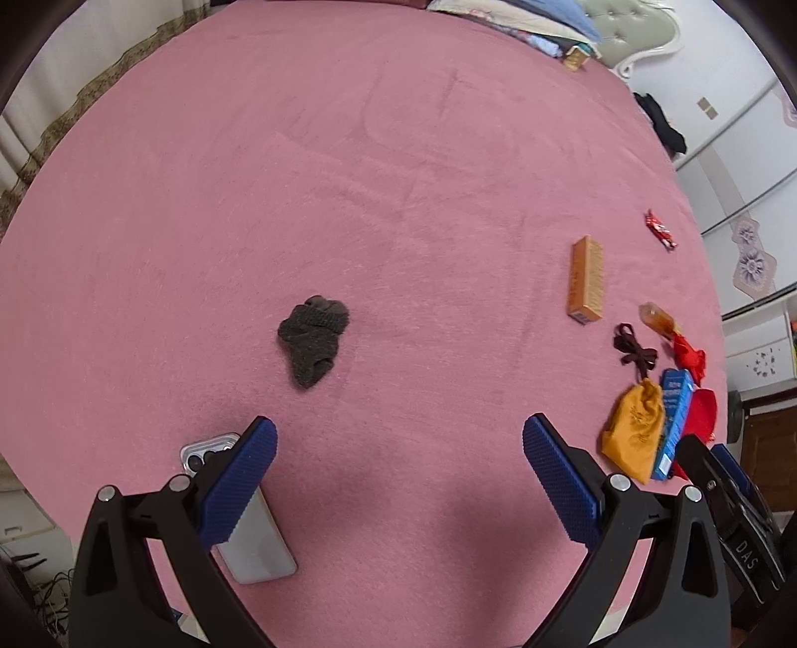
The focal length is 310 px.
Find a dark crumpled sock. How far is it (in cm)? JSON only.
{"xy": [313, 332], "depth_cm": 24.8}
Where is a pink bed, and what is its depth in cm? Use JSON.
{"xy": [399, 175], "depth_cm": 36.0}
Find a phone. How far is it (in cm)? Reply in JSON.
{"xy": [249, 524], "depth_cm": 22.5}
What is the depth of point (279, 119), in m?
0.354
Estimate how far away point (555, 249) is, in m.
0.383
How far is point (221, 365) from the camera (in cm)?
26.3
